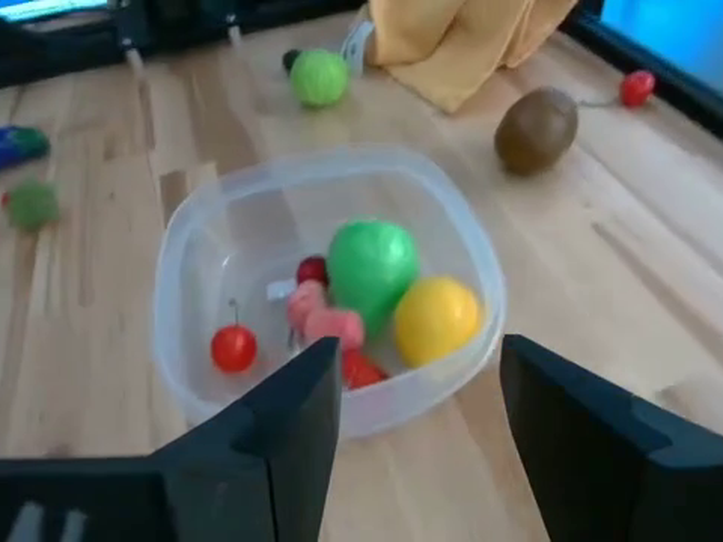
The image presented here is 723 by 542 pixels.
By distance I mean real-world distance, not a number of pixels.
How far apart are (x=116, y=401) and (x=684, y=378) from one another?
29.6cm

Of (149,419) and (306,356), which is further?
(149,419)

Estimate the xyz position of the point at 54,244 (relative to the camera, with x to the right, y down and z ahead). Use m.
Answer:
(-0.215, -0.018, 0.351)

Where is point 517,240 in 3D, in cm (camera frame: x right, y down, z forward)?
(10.1, -2.0, 31.4)

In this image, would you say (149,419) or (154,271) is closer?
(149,419)

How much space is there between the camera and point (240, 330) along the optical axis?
0.26 m

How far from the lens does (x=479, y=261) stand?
0.26m

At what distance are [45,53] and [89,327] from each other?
1.206 ft

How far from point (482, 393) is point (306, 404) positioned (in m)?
0.19

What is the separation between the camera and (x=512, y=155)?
0.34 m

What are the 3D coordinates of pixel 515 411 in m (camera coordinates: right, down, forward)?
(0.030, 0.028, 0.094)

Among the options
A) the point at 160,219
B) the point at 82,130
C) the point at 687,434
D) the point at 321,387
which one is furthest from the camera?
the point at 82,130

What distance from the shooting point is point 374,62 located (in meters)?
0.47

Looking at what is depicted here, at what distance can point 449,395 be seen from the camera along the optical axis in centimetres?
24.8

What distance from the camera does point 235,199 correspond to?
0.30 m

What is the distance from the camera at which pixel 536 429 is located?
0.280ft

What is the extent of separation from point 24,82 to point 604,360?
600 millimetres

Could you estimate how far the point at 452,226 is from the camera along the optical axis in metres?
0.29

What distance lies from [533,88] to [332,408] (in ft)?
1.39

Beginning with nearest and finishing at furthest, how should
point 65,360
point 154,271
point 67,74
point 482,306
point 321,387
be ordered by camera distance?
1. point 321,387
2. point 482,306
3. point 65,360
4. point 154,271
5. point 67,74

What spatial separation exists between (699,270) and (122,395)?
338 mm

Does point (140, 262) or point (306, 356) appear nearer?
point (306, 356)

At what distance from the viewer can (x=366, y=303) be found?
0.25m
